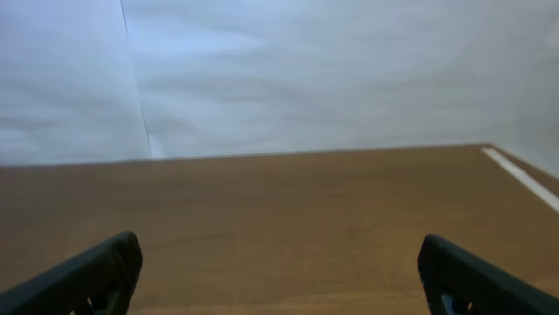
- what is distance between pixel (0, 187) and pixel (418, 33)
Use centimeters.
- 87.8 centimeters or so.
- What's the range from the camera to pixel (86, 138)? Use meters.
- Pixel (86, 138) sits about 0.618 meters away.
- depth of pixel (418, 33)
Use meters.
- 0.572 meters, roughly.
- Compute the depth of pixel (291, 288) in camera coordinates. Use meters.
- 0.327 meters.
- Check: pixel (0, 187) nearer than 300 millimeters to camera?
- No.
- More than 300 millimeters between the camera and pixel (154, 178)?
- Yes.
